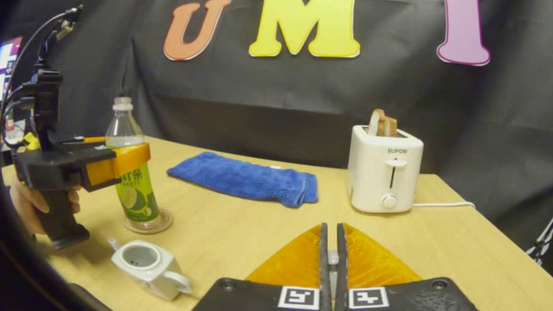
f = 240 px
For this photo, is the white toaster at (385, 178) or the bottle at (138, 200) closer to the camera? bottle
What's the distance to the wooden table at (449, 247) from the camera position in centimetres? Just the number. 27.4
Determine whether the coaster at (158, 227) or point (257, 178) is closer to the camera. coaster at (158, 227)
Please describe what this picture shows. The picture shows a light wooden table holding several household items in front of a black backdrop with colourful letters, with a gripper in the foreground and another handheld gripper at the left.
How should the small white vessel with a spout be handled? It should be grasped gently and set down softly, as it may be fragile.
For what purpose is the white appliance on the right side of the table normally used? It is normally used for toasting slices of bread.
